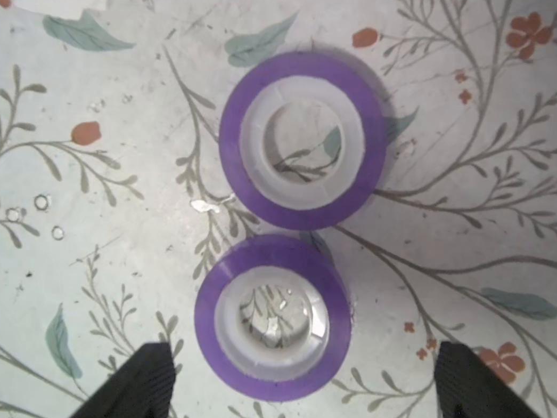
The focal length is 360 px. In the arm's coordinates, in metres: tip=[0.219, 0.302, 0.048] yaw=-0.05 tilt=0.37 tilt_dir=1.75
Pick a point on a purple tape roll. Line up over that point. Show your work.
Purple tape roll: at (270, 250)
Where the gripper would land: (312, 307)
Error right in the image ≈ -0.015 m
Error up in the image ≈ 0.019 m
Image right, in the arm's axes = (cos(yaw), sin(yaw)) = (cos(-0.05), sin(-0.05)) = (0.999, -0.050)
Image up, in the arm's axes = (-sin(yaw), cos(yaw)) = (0.050, 0.999)
Move = error right * image right + error up * image up = -0.015 * (0.999, -0.050) + 0.019 * (0.050, 0.999) = (-0.014, 0.020) m
Target = tip + move = (0.219, 0.302) + (-0.014, 0.020) = (0.205, 0.322) m
Length of the move = sqrt((-0.014)^2 + 0.020^2) = 0.024 m
Lined up to begin with (within 0.02 m)? 0.024 >= 0.02, so no
